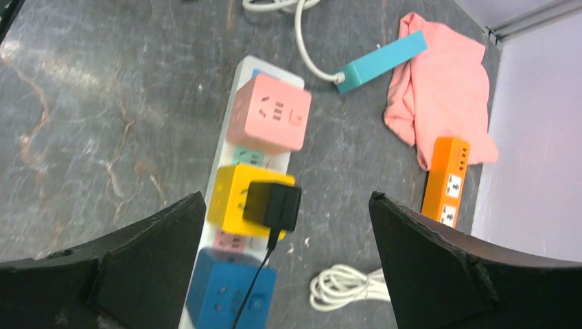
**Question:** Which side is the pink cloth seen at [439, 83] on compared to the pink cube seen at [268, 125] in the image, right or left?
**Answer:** right

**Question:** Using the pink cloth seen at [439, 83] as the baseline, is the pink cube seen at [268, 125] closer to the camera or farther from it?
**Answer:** closer

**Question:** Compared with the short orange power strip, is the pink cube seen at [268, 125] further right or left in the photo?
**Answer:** left

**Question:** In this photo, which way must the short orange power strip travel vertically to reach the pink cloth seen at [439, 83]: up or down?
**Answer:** up

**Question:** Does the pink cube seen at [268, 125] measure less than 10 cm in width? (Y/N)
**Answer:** Y

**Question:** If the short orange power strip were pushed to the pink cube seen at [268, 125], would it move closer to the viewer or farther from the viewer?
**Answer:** closer

